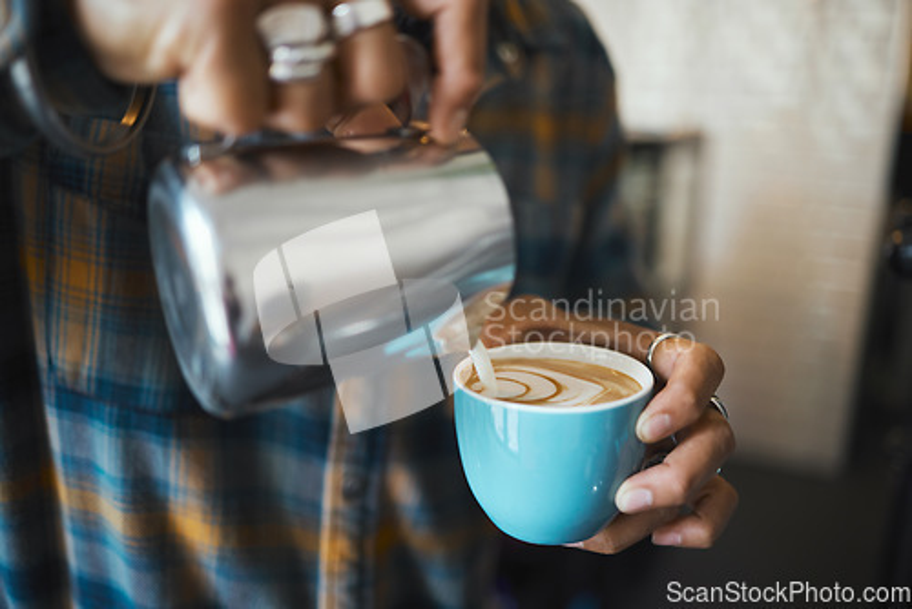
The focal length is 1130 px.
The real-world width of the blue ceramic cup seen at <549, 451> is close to 3.3 inches.
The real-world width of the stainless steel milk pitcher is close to 4.0 inches.
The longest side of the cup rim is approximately 3.4 inches.
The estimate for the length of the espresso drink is 2.8 inches.
